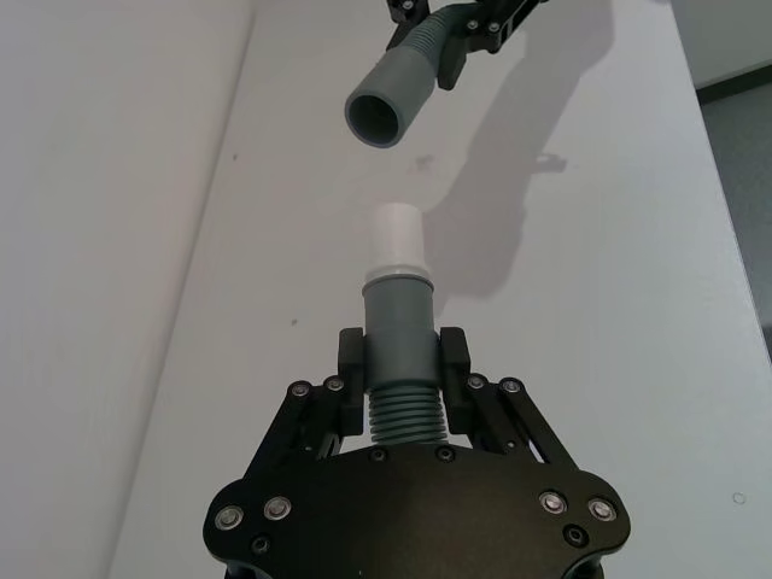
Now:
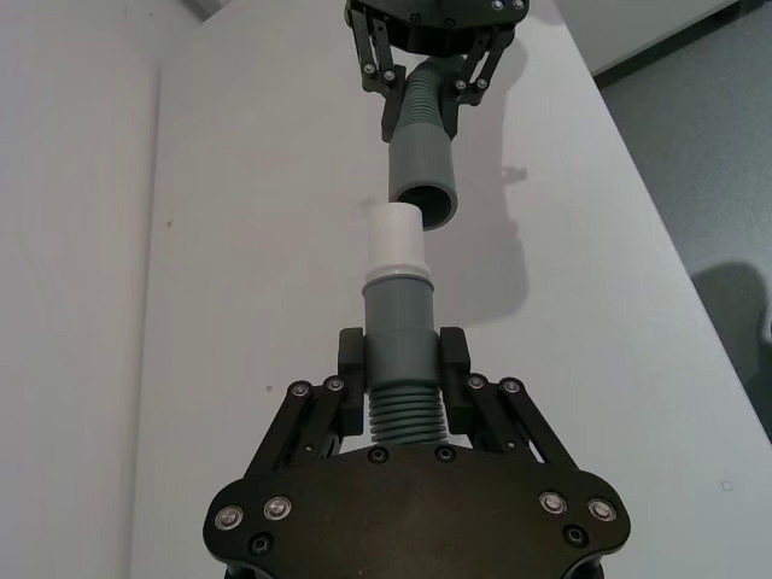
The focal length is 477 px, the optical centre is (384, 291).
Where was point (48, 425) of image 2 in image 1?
[95, 316]
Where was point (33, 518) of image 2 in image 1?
[68, 393]
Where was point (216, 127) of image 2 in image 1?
[297, 73]
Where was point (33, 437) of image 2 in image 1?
[80, 323]
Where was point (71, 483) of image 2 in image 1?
[105, 373]
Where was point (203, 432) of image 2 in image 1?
[228, 352]
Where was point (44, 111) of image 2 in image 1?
[143, 33]
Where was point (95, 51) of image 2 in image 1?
out of view
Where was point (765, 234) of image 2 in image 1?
out of view
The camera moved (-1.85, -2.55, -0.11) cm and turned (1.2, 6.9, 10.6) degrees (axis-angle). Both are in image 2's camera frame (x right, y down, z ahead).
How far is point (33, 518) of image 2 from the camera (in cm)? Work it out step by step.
In image 1: (68, 393)
Lens distortion: small
With the camera's turn undone = (68, 393) rotated by (-1.2, -6.9, -10.6) degrees = (4, 481)
Disparity in y = 481 - 518 = -37 px
Pixels from centre = 481 - 291 = 190 px
Depth = (focal length * move down - pixels from centre * move ahead) / disparity = (477 * (-2.55) - 190 * (-0.11)) / (-37) = (-1216.35 - (-20.9)) / (-37) = -1195.45 / (-37) = 32.3 cm
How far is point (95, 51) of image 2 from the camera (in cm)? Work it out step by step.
In image 1: out of view, so can't triangulate
Estimated depth ≈ 51.2 cm
